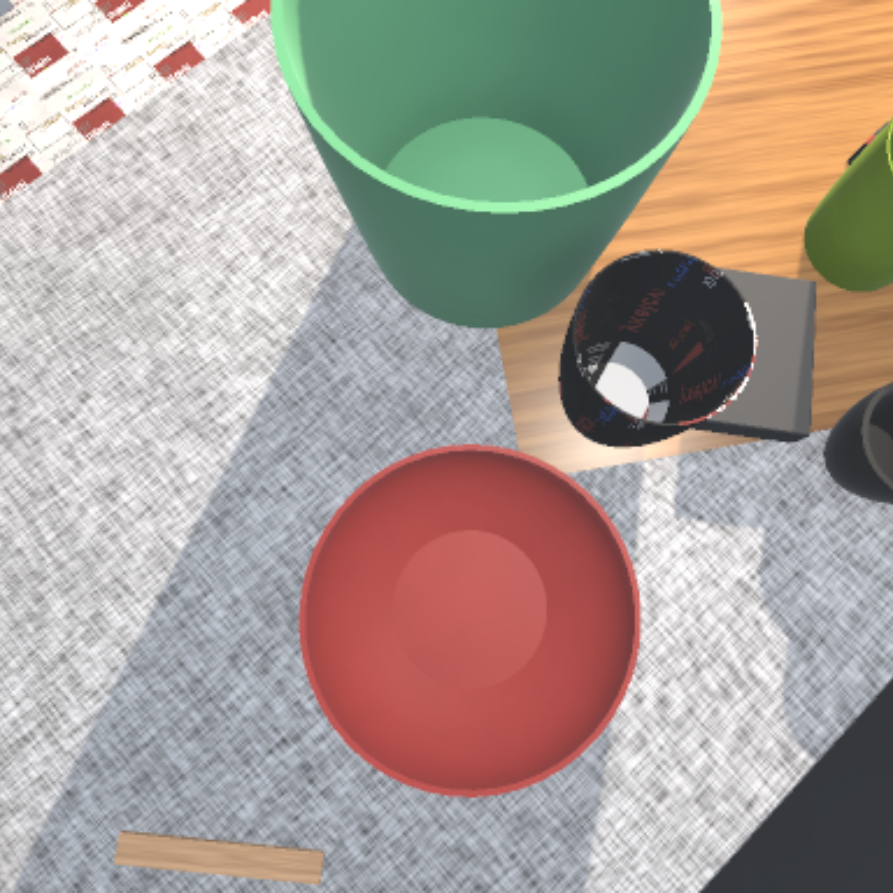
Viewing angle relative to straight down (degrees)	11
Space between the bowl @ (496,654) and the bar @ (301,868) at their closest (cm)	6.7
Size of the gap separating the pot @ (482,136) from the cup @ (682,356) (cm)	1.4
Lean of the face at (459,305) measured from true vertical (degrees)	7
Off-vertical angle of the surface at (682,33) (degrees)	4
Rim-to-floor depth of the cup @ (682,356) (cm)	10.4
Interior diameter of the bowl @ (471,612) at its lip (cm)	15.1
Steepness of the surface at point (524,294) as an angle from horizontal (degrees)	84
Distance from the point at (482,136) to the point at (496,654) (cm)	29.9
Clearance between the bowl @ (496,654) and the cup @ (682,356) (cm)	2.3
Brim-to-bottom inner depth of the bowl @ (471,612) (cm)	4.1
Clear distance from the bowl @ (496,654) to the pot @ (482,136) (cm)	7.1
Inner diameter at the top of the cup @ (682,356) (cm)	7.3
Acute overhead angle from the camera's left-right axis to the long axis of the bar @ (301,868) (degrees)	7
